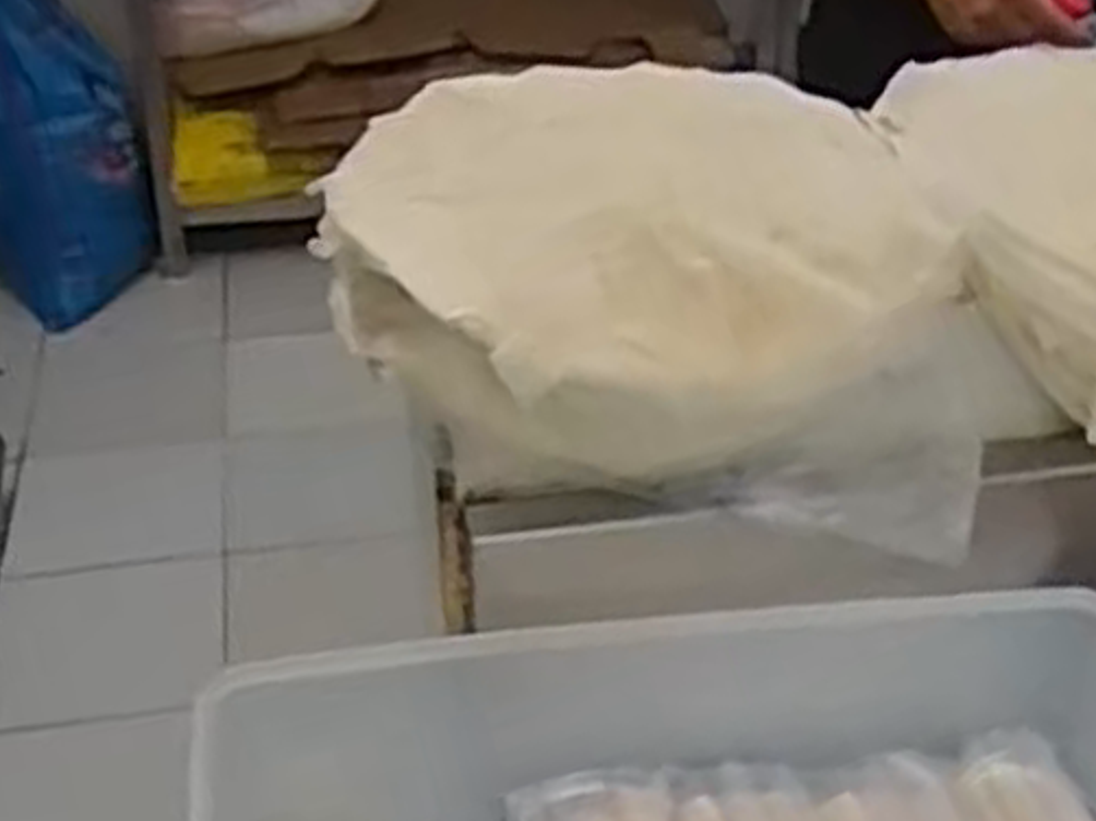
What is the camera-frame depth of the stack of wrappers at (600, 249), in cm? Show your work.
Opposite edges: (332, 294), (962, 270)
Physical size parallel to the image plane ≈ 26.6 cm
Size in pixels = √((962 − 332)² + (294 − 270)²) = 630 px
Focal length ≈ 1590 px
Depth = focal length × physical size / size in pixels = 1590 × 26.6 / 630 = 67.1 cm
